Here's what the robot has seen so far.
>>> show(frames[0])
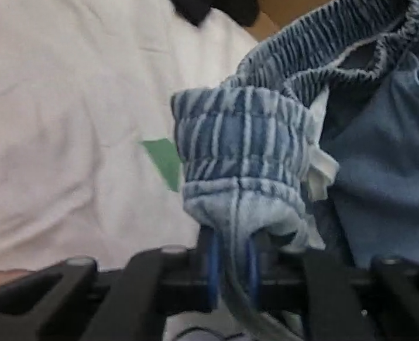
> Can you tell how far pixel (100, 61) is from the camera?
40.5 cm
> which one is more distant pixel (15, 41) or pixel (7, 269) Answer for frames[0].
pixel (15, 41)
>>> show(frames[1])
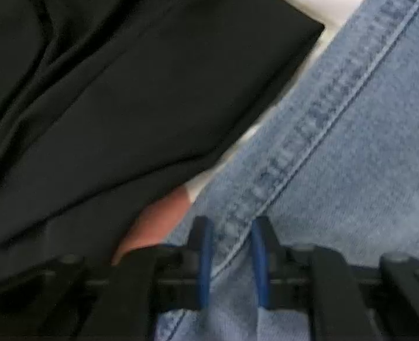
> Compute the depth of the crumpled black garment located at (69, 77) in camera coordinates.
20.7 cm
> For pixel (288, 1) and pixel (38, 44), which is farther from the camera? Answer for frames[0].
pixel (288, 1)
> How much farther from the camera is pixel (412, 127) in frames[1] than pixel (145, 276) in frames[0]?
2.9 cm
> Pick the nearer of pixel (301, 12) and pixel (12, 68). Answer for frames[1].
pixel (301, 12)
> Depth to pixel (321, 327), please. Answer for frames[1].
6.9 cm
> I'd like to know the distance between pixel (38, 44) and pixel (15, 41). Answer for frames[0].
2.3 cm
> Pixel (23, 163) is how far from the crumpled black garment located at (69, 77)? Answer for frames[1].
5.0 cm
